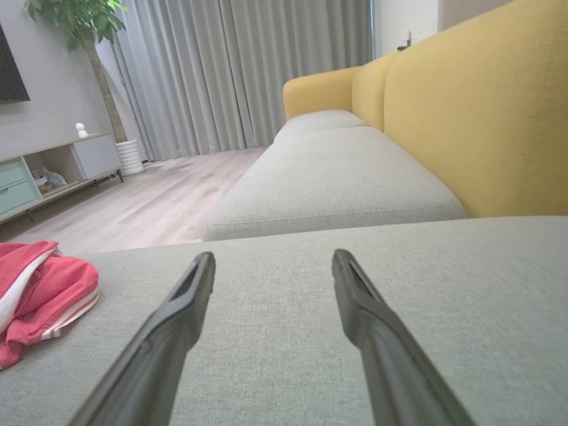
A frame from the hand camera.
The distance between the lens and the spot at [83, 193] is 2.68 meters.
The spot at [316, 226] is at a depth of 0.60 meters.
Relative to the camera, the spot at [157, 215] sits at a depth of 1.79 meters.
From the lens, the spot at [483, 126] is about 0.58 meters away.
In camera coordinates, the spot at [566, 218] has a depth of 0.41 meters.
